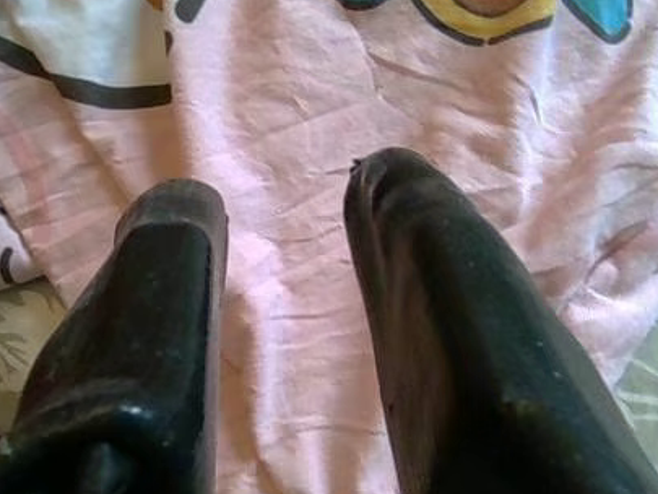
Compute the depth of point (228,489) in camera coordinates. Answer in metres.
0.265 m.
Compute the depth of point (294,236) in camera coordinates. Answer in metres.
0.281 m.
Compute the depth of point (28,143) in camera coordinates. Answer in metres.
0.289 m.
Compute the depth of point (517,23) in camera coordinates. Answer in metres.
0.284 m.
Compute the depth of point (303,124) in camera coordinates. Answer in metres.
0.289 m.
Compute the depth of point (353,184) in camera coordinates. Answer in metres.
0.120 m.
